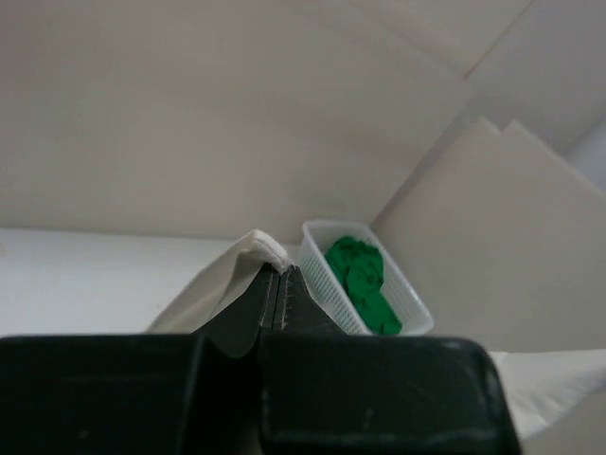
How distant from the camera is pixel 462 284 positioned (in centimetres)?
87.1

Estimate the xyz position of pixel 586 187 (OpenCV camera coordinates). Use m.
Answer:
(0.542, -0.082, 0.685)

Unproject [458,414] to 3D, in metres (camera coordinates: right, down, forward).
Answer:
(0.013, 0.015, 0.030)

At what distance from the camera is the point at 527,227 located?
76.3 cm

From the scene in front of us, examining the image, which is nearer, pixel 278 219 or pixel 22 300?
pixel 22 300

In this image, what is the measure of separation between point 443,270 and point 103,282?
753mm

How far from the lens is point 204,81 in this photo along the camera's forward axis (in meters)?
0.588

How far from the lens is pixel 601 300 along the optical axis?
0.648m

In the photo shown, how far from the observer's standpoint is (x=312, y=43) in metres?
0.610

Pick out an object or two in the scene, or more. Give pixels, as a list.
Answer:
- cloth [223, 285]

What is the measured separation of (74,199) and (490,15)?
33.23 inches

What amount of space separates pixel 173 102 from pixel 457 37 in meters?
0.551

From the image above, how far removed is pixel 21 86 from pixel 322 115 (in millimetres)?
484

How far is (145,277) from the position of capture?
0.696 metres

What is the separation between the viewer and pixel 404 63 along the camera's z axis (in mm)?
713

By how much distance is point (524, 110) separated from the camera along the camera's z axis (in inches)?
37.21

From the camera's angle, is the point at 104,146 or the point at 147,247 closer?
the point at 104,146

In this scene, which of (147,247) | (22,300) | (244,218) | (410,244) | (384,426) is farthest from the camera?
(410,244)
